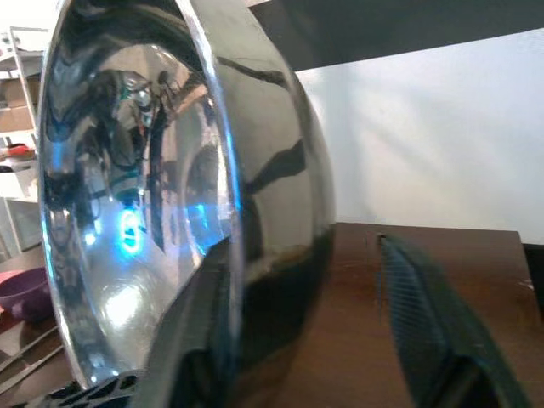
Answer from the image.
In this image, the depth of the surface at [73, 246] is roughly 191 mm.
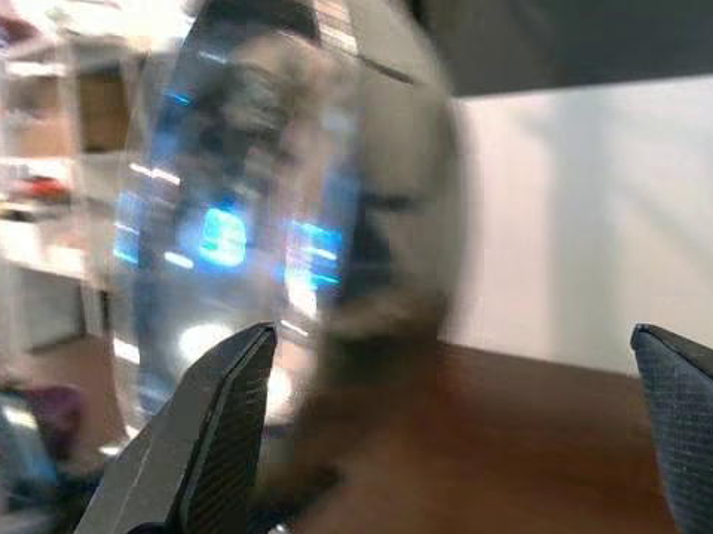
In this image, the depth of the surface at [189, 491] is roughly 72 mm.
